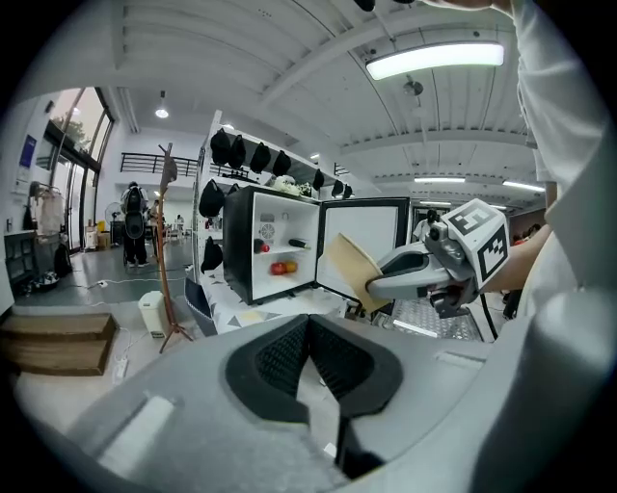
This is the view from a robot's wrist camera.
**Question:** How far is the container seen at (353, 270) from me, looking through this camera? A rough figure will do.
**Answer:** ~21 centimeters

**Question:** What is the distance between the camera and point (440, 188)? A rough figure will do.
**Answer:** ~337 centimeters

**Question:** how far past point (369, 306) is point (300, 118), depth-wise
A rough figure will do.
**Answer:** ~182 centimeters

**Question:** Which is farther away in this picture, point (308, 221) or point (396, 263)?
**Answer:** point (308, 221)

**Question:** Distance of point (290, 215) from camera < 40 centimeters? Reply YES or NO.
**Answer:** NO

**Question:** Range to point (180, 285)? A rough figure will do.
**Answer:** ~169 centimeters

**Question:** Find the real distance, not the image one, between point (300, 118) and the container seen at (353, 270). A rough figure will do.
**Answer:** ~283 centimeters

